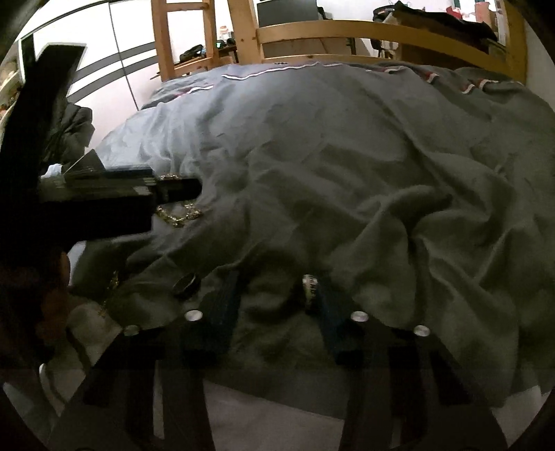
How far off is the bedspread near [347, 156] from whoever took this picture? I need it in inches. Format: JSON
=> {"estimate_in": 6.4}
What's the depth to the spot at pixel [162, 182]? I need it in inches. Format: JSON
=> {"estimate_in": 4.6}
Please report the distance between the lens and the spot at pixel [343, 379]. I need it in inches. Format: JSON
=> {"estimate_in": 2.8}
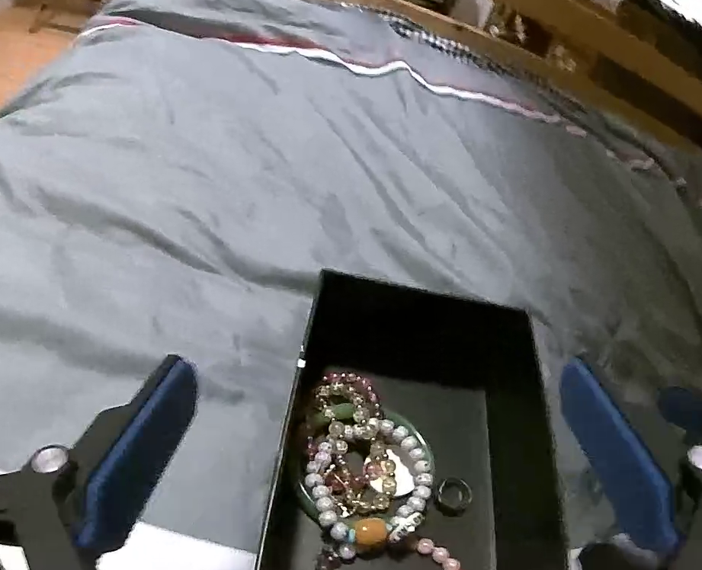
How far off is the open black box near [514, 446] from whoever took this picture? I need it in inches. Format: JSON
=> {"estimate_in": 8.7}
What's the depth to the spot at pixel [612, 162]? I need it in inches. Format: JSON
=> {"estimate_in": 20.8}
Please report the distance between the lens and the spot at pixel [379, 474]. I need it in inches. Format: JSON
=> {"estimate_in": 8.7}
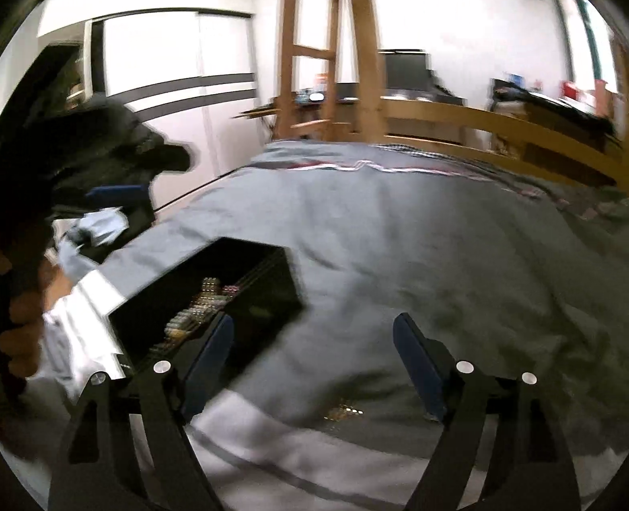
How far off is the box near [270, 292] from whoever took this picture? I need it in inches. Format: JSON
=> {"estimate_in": 8.1}
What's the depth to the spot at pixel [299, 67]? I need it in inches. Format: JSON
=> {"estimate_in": 74.0}
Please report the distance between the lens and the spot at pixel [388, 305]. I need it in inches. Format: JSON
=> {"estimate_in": 9.5}
